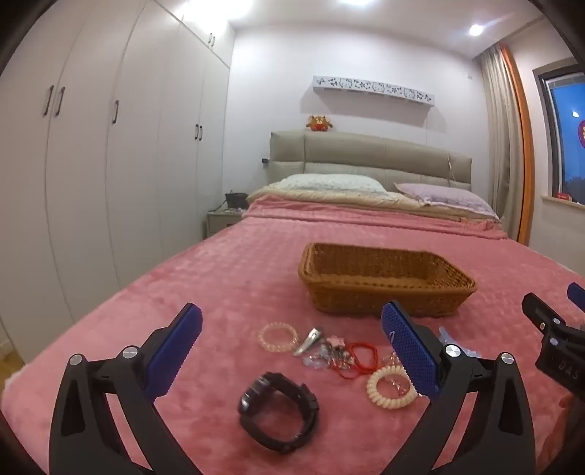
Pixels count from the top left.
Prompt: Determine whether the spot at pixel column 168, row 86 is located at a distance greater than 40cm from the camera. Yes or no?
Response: Yes.

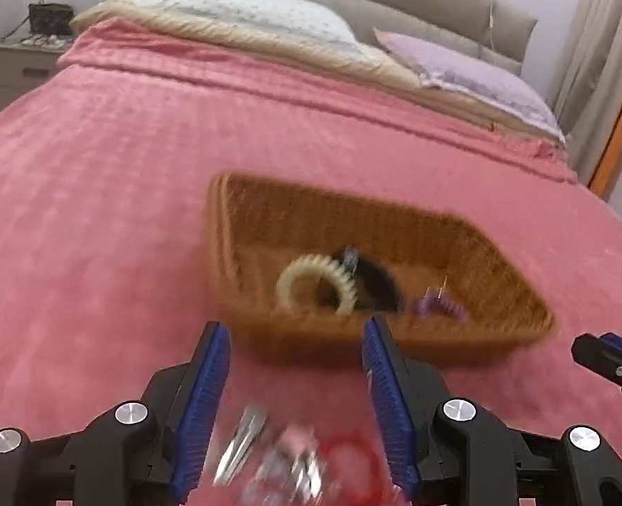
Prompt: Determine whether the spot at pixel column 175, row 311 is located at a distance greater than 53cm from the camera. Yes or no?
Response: No.

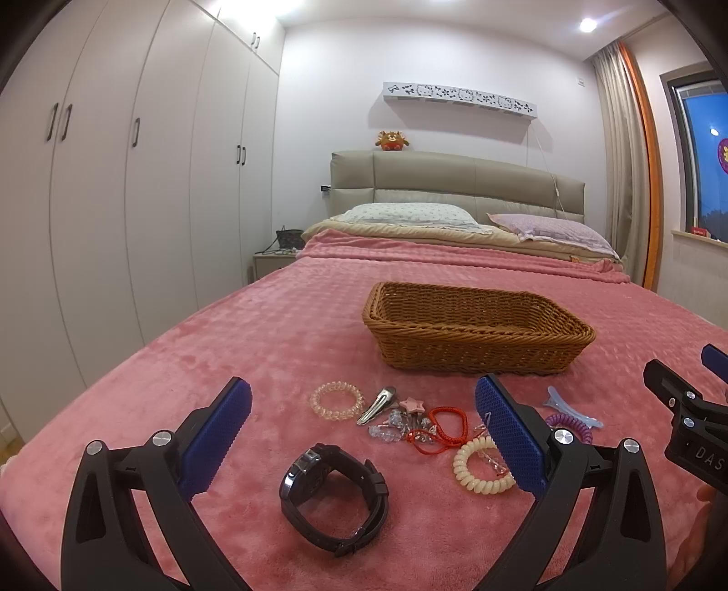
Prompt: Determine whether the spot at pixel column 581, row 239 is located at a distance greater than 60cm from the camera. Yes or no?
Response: Yes.

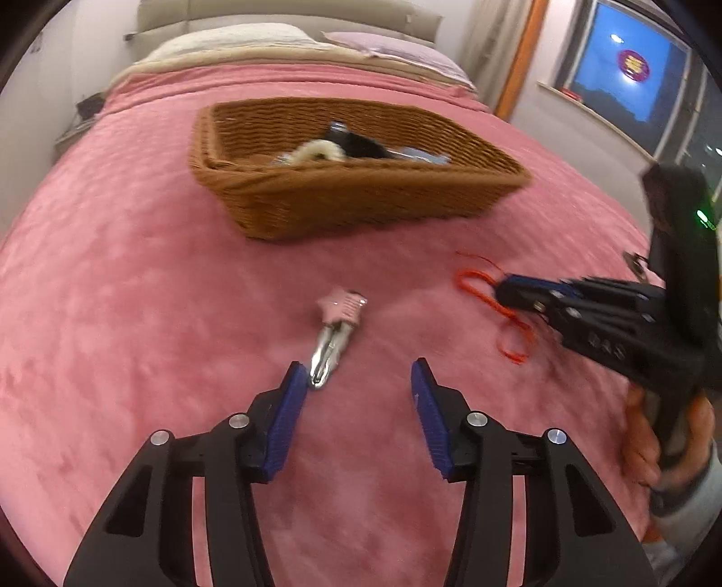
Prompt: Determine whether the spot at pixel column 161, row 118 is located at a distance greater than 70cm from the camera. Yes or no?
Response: No.

